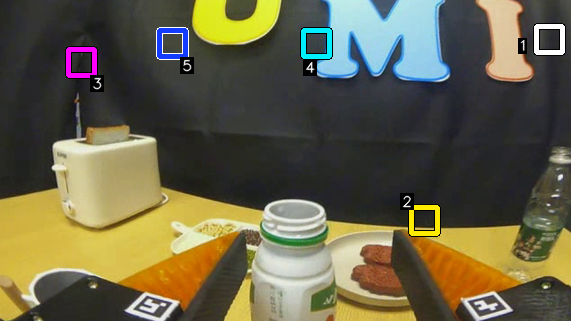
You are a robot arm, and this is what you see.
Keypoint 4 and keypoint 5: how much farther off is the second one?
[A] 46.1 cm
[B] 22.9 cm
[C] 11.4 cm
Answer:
C
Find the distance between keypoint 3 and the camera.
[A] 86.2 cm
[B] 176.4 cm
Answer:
A
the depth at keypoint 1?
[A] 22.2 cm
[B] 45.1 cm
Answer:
B
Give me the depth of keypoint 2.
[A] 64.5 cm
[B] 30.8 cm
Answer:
A
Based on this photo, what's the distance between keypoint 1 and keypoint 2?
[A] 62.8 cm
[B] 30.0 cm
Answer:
A
